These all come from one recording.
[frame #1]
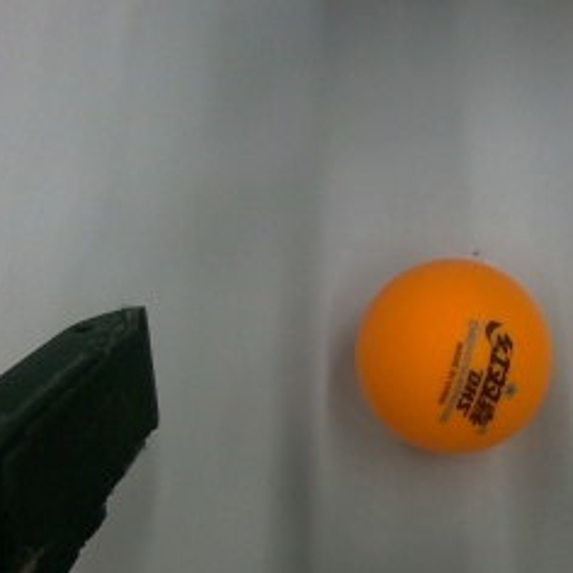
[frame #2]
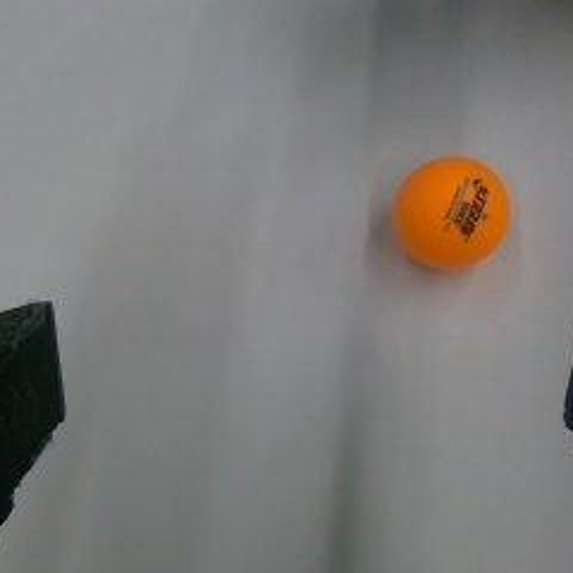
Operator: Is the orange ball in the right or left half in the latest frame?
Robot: right
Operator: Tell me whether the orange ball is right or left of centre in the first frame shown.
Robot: right
